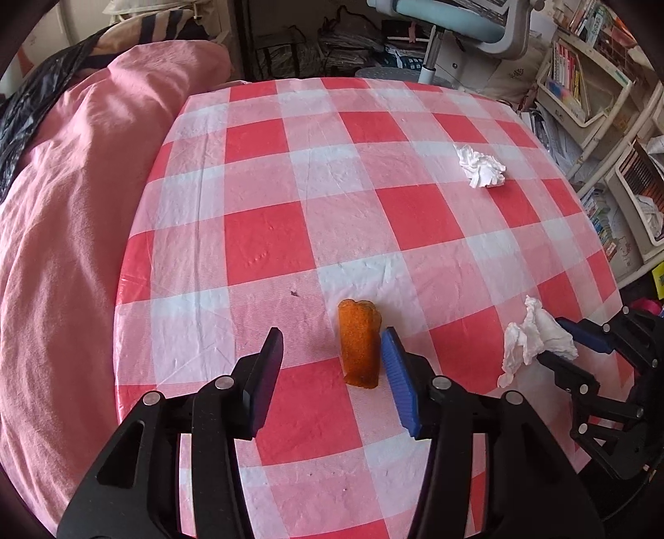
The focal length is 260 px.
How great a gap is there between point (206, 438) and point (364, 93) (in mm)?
331

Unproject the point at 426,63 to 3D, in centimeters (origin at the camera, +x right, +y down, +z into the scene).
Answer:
(32.5, -69.8, 60.7)

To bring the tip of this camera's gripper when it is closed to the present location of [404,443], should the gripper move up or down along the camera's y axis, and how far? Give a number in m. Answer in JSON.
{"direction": "down", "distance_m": 0.064}

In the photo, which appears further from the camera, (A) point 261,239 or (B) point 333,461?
(A) point 261,239

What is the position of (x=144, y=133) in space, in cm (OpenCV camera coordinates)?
(-20.3, -14.8, 19.4)

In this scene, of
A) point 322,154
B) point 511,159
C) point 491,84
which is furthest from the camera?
point 491,84

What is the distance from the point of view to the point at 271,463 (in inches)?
4.23

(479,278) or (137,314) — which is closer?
(137,314)

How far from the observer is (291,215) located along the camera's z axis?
0.568 feet

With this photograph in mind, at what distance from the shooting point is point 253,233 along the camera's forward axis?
16.6 centimetres

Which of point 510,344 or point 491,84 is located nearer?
point 510,344

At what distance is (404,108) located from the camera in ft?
0.79

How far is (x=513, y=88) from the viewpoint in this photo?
1.836 ft

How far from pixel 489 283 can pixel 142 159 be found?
32.8 centimetres

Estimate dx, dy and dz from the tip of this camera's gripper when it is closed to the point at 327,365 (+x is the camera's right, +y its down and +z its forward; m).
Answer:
(-0.001, 0.018, 0.004)

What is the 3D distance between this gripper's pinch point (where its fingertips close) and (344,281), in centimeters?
3.8

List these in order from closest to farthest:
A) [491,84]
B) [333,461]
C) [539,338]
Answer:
[333,461] < [539,338] < [491,84]

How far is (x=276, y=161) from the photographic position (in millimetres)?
194

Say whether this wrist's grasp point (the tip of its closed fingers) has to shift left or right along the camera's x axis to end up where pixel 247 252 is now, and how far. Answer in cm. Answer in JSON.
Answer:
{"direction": "left", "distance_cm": 5.3}

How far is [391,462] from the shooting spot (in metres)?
0.11

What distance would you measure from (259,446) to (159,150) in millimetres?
282

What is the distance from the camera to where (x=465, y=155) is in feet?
0.65

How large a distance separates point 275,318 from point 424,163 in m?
0.18

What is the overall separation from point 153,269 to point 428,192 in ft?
0.71

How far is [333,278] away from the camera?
156 millimetres

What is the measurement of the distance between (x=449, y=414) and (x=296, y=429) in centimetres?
8.9

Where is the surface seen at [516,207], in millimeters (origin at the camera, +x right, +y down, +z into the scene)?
(181, -60, 194)
